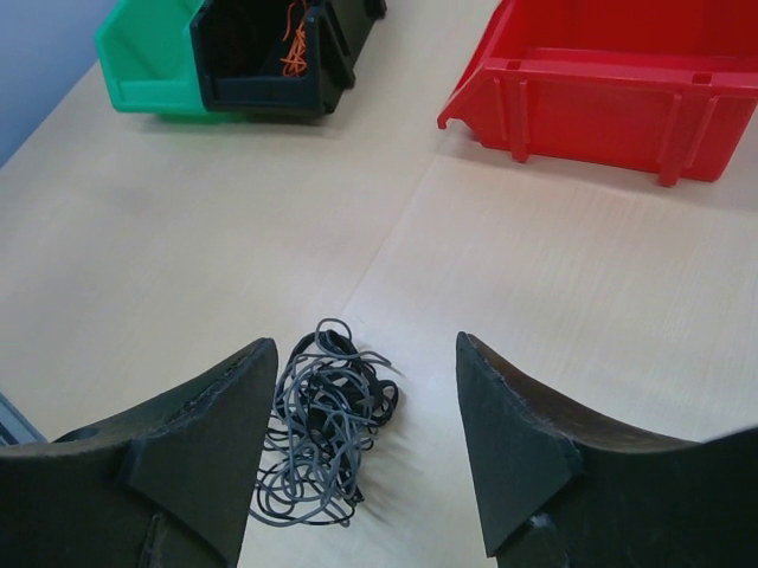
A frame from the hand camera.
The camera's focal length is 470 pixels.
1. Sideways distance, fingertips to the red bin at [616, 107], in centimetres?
Right 13.0 centimetres.
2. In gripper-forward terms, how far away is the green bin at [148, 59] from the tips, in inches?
~15.0 inches.
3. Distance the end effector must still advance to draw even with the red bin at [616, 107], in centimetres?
~14.9 centimetres.
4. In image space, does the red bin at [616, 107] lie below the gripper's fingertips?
No.
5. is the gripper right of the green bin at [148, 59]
Yes.
